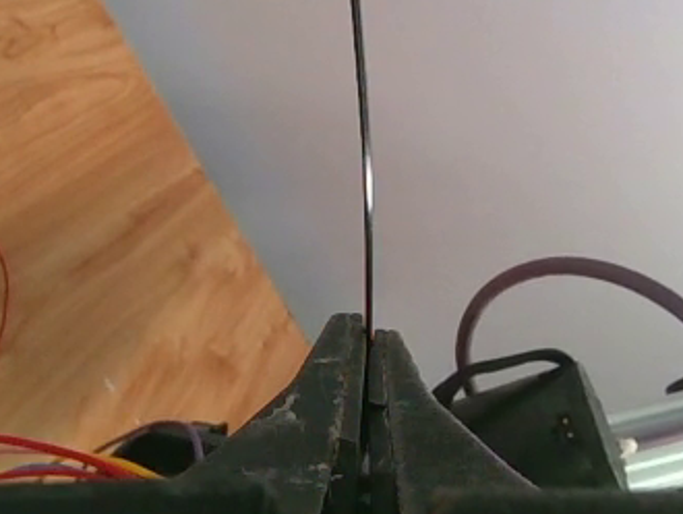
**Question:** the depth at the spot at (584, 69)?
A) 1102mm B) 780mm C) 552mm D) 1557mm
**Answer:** B) 780mm

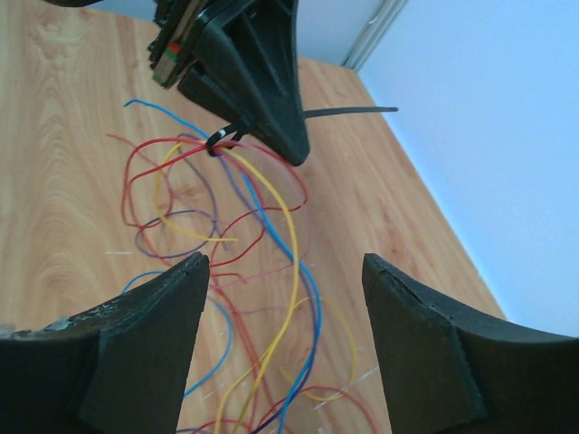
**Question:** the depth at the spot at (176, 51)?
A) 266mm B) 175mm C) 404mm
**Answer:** B) 175mm

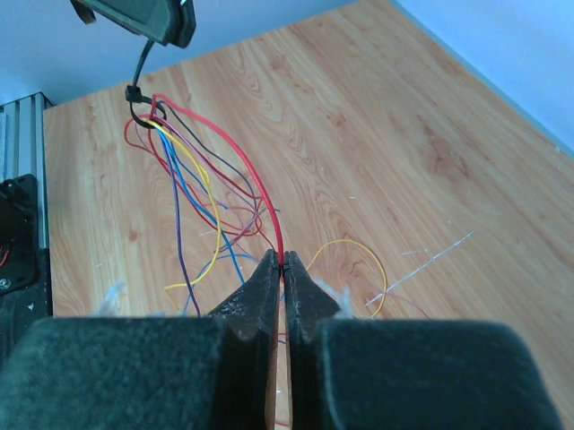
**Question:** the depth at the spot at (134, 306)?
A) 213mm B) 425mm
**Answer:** B) 425mm

